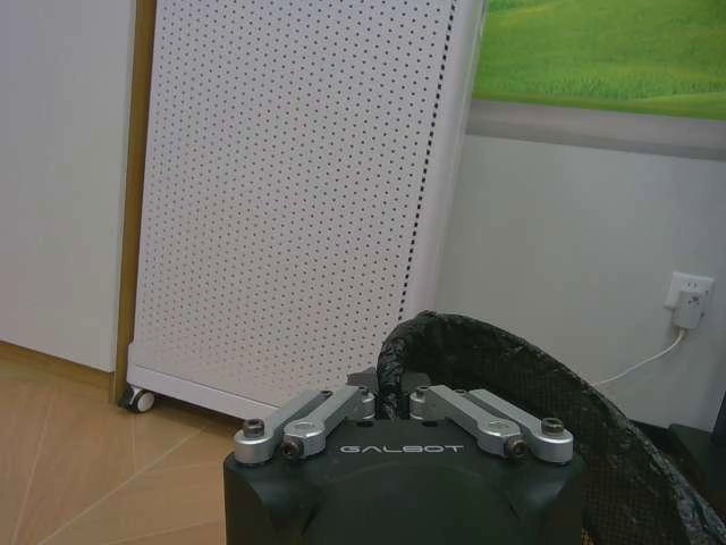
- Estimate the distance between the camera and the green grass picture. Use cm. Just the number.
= 98.7
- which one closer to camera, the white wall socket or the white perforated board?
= white perforated board
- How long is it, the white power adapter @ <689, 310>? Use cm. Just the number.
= 8.8
